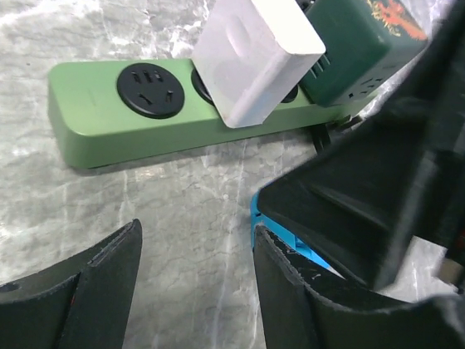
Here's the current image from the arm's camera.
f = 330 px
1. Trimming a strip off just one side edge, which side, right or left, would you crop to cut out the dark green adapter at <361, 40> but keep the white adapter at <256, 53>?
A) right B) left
A
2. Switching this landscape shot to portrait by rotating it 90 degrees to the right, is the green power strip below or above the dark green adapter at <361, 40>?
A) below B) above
B
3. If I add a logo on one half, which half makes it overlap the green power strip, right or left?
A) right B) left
B
